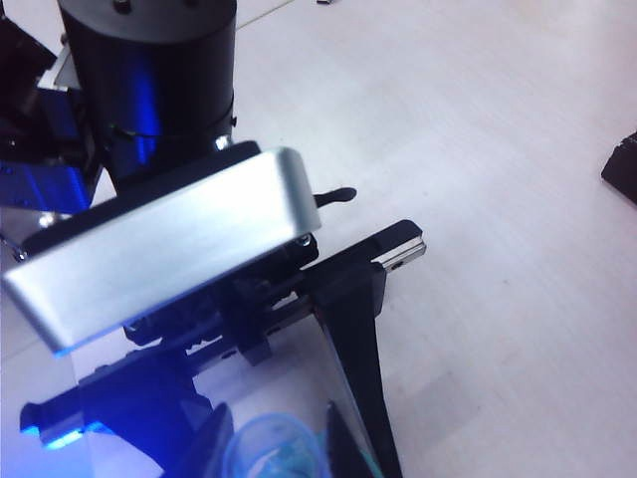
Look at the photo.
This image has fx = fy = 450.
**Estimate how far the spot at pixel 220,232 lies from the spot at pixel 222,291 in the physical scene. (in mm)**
Around 63 mm.

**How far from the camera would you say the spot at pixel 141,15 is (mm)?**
Around 111 mm.

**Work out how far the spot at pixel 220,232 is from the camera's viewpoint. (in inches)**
Around 4.0 in.

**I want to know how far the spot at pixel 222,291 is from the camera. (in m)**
Around 0.160 m.

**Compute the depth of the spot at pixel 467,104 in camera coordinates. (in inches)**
Around 12.3 in.

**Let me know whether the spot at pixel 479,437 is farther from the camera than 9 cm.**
Yep.

